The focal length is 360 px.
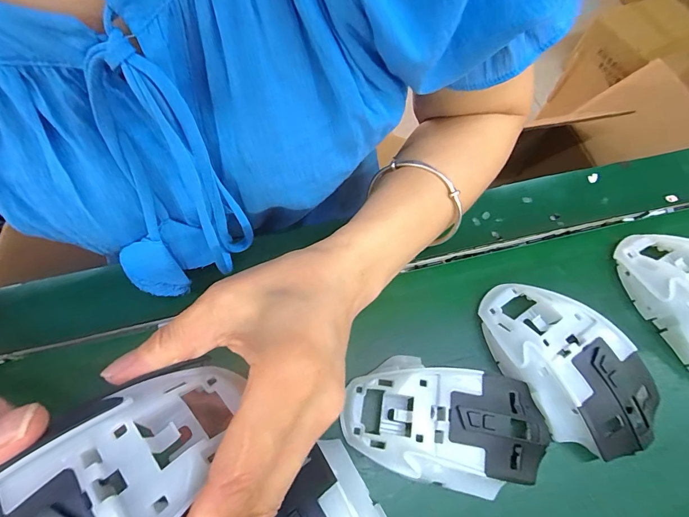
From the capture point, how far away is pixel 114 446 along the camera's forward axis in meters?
0.123

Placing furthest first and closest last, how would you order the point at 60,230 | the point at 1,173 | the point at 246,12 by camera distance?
the point at 60,230 > the point at 1,173 > the point at 246,12

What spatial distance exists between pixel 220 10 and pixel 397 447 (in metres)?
0.219

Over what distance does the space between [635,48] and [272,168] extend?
1.458m

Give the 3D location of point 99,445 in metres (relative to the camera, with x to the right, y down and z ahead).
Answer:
(-0.082, 0.063, 0.123)

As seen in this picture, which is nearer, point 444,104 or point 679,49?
point 444,104

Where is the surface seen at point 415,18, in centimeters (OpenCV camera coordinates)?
(2.9, -9.7, 14.8)

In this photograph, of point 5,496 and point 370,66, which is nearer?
point 5,496

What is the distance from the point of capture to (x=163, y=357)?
0.151 meters

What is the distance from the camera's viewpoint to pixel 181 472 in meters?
0.122

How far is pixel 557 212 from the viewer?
290 mm

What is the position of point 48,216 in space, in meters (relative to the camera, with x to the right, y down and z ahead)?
(-0.158, -0.022, 0.194)

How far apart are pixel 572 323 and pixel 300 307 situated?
0.176 m

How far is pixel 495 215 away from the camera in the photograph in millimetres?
287

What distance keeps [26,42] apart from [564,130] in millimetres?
893

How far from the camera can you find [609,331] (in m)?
0.217

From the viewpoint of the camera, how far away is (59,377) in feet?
0.790

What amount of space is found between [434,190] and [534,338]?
10.8cm

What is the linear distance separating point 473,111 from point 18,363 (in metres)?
0.348

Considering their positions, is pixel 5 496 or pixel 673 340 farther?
pixel 673 340

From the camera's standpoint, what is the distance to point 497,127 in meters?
0.253

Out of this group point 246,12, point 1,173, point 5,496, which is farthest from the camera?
point 1,173

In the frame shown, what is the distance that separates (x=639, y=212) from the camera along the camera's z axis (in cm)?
28.9
